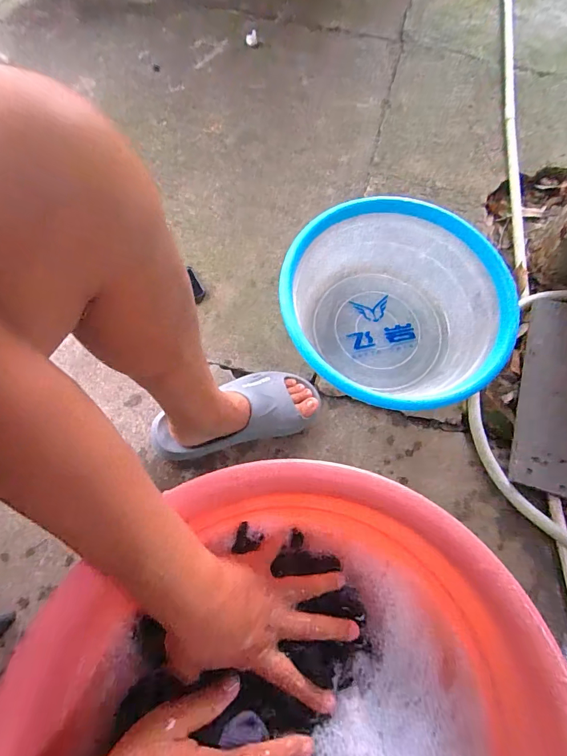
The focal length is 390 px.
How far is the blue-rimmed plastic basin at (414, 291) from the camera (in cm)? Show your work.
Edge pixels: (278, 303), (519, 303)
True size ≈ 43.4 cm
Size in pixels = 519 - 278 = 241 px
Depth = focal length · true size / size in pixels = 390 · 43.4 / 241 = 70.2 cm
